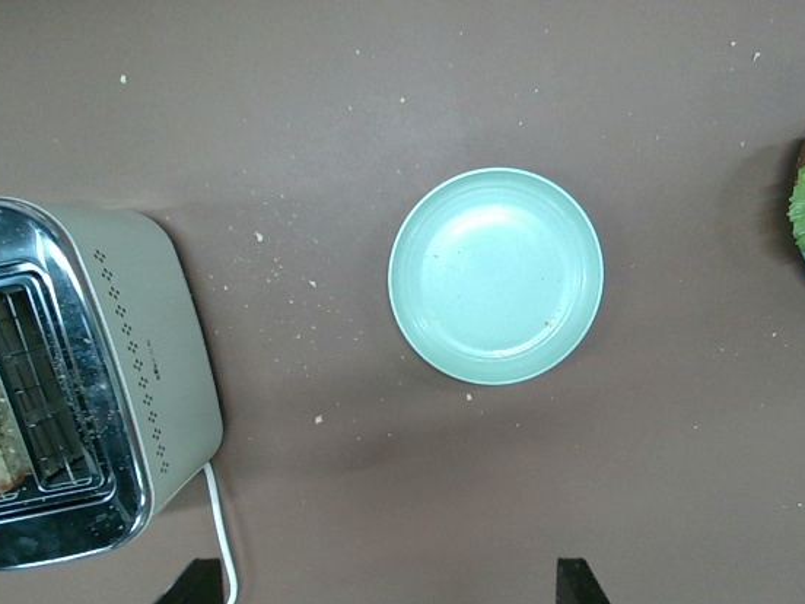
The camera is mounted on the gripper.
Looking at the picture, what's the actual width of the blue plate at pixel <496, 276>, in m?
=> 0.20 m.
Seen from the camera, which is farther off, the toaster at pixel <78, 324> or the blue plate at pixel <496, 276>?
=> The blue plate.
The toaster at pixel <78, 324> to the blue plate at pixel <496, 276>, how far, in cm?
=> 34 cm.
